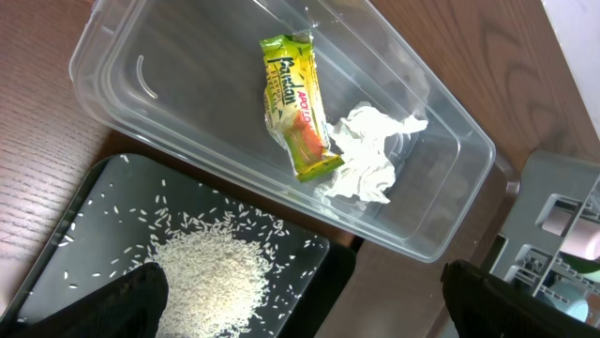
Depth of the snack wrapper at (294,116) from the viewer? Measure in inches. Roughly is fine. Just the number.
11

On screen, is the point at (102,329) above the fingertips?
no

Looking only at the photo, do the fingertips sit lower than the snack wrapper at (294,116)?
yes

